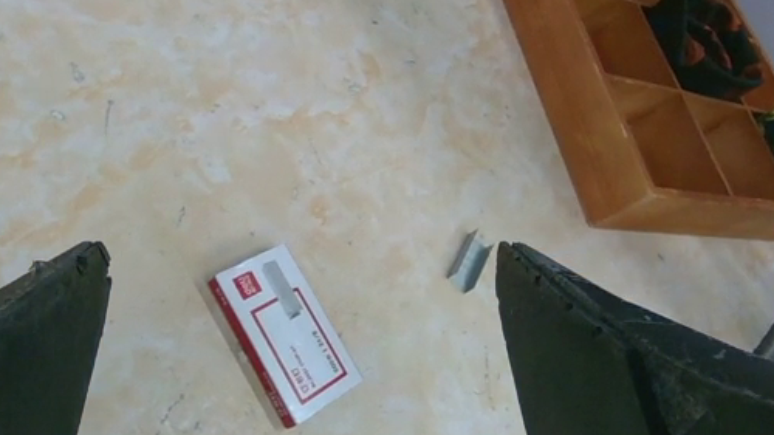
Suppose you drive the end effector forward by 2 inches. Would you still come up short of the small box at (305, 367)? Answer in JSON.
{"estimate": false}
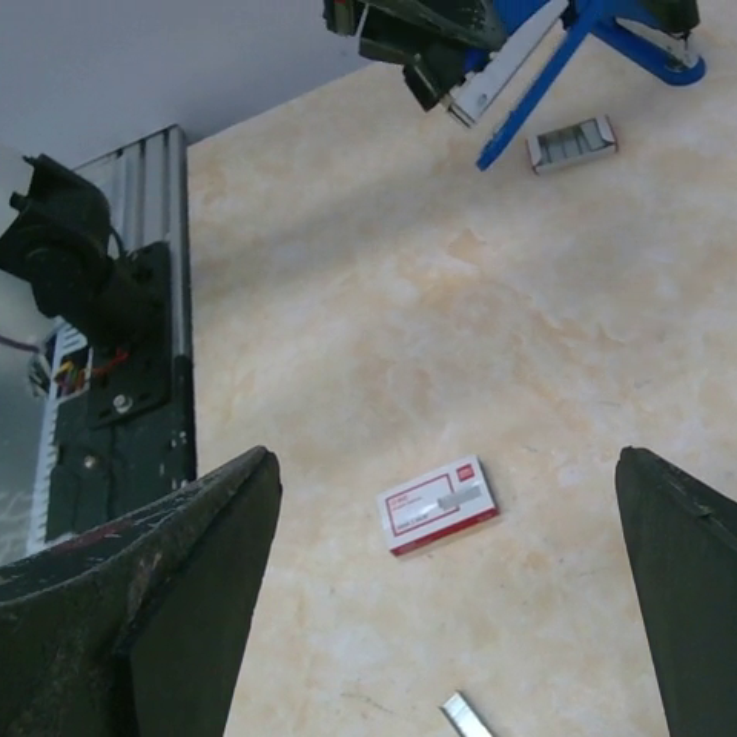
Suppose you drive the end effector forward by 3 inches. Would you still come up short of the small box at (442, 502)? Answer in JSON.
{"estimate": true}
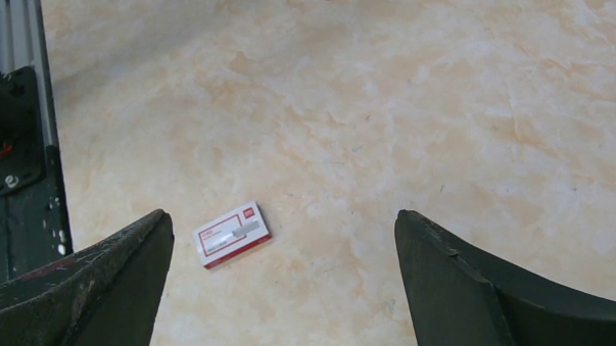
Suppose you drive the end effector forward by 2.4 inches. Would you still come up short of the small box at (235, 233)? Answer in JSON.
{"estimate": true}
